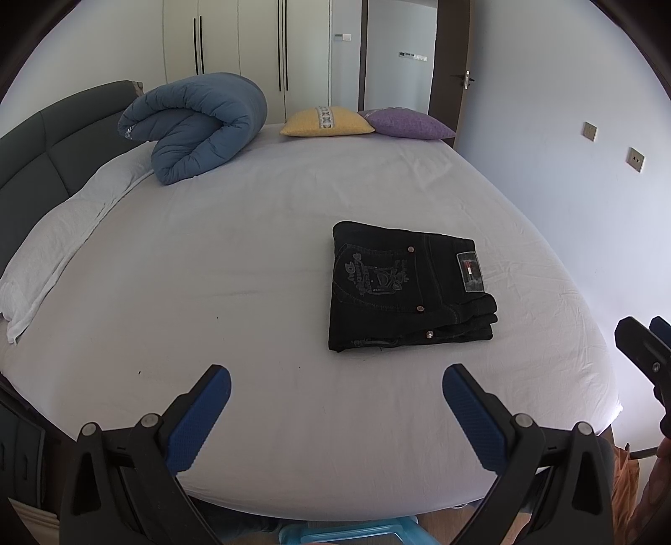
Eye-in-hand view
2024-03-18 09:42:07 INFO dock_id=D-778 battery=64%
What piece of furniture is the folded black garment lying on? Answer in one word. bed
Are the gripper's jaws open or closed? wide open
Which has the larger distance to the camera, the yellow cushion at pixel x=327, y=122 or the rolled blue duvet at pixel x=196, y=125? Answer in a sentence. The yellow cushion sits farther back.
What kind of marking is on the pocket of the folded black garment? an embroidered-looking emblem
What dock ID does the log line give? D-778
